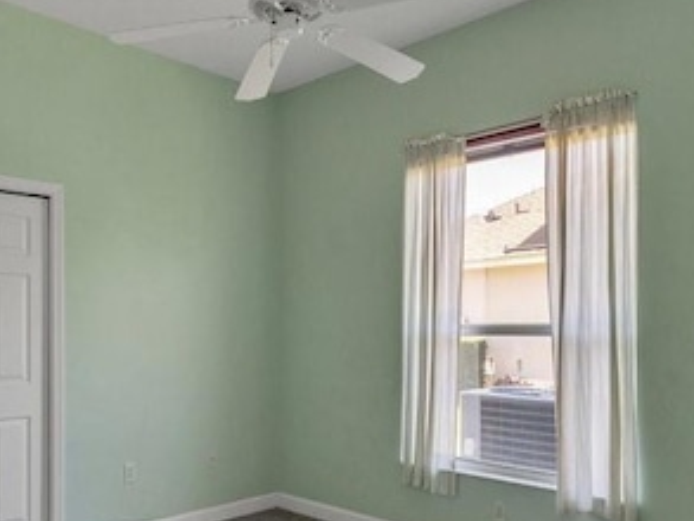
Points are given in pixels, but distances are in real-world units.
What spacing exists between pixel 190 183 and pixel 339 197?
3.23ft

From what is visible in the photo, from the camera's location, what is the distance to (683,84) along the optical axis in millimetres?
3290

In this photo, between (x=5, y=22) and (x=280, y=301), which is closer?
(x=5, y=22)

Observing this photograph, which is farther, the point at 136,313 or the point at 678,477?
the point at 136,313

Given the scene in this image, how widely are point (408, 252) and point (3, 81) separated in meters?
2.41

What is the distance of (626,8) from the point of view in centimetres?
350

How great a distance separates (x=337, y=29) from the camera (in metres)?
2.53

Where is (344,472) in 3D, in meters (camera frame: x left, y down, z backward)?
(0.02, 1.41, -4.50)

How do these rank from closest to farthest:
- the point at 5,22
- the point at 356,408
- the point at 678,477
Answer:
1. the point at 678,477
2. the point at 5,22
3. the point at 356,408

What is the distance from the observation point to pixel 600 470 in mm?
3295

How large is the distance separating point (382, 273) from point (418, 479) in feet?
4.20

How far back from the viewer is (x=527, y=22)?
3852mm

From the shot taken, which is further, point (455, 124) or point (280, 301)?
point (280, 301)

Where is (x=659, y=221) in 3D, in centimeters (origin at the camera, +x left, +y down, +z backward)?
(-139, -16, -330)

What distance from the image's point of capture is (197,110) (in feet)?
15.3

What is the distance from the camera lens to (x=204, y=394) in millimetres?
4539

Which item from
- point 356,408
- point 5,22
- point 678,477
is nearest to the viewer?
point 678,477

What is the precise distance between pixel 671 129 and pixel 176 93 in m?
2.86

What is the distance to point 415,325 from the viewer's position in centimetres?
413

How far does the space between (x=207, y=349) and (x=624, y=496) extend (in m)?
2.65

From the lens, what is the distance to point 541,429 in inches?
146

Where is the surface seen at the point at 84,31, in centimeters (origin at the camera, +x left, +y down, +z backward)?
(152, -129, -407)

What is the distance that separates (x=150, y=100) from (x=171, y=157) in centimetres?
36
